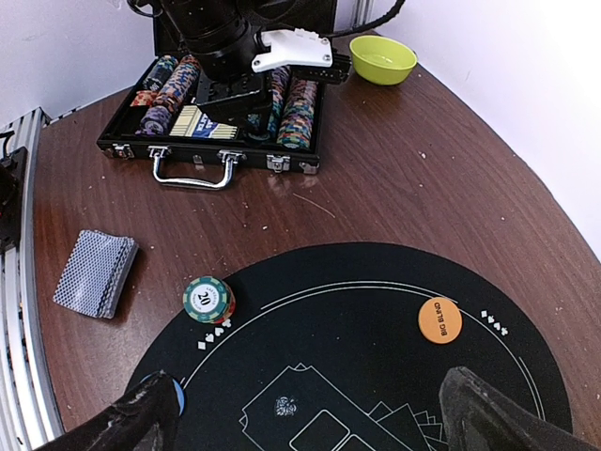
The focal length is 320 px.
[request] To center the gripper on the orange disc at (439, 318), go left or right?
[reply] right
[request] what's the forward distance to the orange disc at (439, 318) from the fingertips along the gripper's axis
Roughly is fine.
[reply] 17 centimetres
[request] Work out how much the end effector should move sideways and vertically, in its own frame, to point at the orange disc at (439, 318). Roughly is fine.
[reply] right: 13 centimetres, then down: 12 centimetres
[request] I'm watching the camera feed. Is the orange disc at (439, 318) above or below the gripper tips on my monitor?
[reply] above
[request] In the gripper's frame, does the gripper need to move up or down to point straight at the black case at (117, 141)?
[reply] up
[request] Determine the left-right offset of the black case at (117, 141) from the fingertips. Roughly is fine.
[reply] left: 24 centimetres
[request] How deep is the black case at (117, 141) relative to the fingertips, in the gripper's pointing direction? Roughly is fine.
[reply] 30 centimetres
